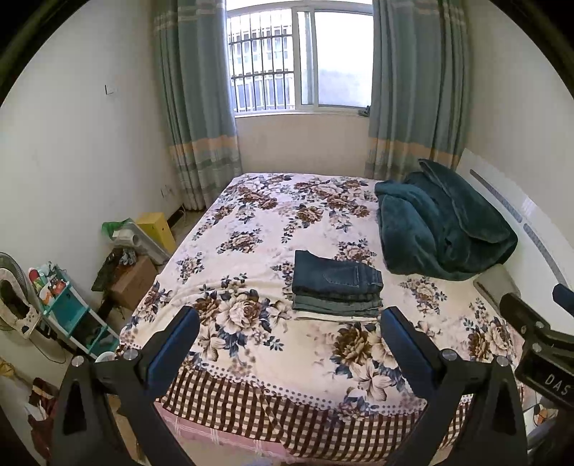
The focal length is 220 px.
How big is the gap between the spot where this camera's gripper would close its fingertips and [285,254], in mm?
839

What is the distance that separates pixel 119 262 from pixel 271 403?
138.0cm

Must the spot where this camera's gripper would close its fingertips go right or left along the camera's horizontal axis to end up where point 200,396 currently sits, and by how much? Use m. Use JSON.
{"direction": "left", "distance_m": 0.263}

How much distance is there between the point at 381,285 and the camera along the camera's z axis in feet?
2.137

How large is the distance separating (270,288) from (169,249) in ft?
4.121

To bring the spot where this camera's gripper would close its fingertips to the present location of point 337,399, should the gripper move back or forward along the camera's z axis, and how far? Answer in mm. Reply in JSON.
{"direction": "forward", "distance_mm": 370}

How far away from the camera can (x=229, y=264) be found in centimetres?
93.1

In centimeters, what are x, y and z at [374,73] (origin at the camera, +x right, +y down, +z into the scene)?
(61.6, -120.8, 113.4)

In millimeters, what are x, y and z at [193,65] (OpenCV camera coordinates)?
(-782, -1464, 1253)

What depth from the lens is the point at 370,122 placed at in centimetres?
139.4

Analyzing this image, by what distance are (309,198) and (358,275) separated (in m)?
0.745

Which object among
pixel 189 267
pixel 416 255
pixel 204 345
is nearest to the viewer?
pixel 204 345

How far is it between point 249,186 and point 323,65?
1.184 metres

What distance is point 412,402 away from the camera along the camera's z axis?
45.4 centimetres

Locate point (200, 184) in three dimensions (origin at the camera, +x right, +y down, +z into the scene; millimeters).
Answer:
(-847, -559, 1957)

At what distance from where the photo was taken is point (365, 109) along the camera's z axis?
4.798ft

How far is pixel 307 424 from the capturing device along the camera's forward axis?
1.455ft

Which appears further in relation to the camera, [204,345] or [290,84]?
[290,84]

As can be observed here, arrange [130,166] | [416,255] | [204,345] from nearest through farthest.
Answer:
[204,345], [416,255], [130,166]

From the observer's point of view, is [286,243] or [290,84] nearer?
[286,243]

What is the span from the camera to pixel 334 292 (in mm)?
665

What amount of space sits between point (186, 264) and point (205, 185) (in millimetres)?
1264

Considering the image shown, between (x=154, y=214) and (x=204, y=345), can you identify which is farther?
(x=154, y=214)

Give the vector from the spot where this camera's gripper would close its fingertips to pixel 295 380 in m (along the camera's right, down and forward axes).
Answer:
(0.021, 0.375, 0.426)

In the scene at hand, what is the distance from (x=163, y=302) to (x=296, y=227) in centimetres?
73.1

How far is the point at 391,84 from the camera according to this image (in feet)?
3.774

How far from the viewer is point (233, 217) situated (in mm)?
1220
